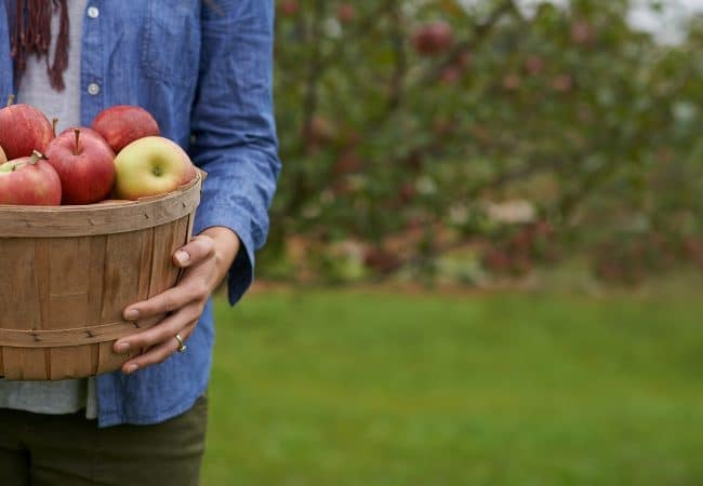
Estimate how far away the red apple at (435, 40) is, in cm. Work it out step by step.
Opposite edges: (413, 38), (452, 38)
Physical size ≈ 7.6 cm
Apparent size = 452 - 413 = 39 px
Focal length ≈ 1820 px
Distance = focal length · physical size / apparent size = 1820 · 7.6 / 39 = 354.7 cm
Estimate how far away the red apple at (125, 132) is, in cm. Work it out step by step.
Opposite edges: (100, 135), (151, 114)
Physical size ≈ 5.8 cm
Apparent size = √((151 - 100)² + (135 - 114)²) = 55 px
Distance = focal length · physical size / apparent size = 1820 · 5.8 / 55 = 191.9 cm
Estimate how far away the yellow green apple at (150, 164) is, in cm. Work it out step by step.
Opposite edges: (114, 167), (196, 168)
Physical size ≈ 8.4 cm
Apparent size = √((196 - 114)² + (168 - 167)²) = 82 px
Distance = focal length · physical size / apparent size = 1820 · 8.4 / 82 = 186.4 cm
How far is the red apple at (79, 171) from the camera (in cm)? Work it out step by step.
Opposite edges: (79, 128), (79, 204)
Physical size ≈ 7.9 cm
Apparent size = 204 - 128 = 76 px
Distance = focal length · physical size / apparent size = 1820 · 7.9 / 76 = 189.2 cm
